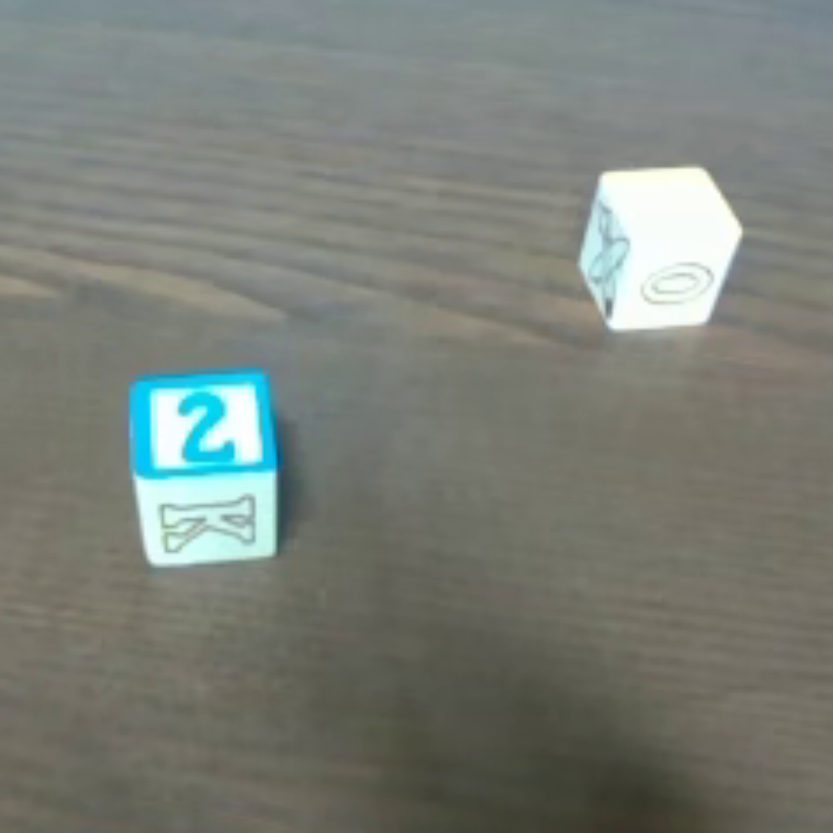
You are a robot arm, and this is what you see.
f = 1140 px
Input: gripper aperture needed for the block at column 663, row 232? Report lengths in centimetres.
Output: 4.0 cm
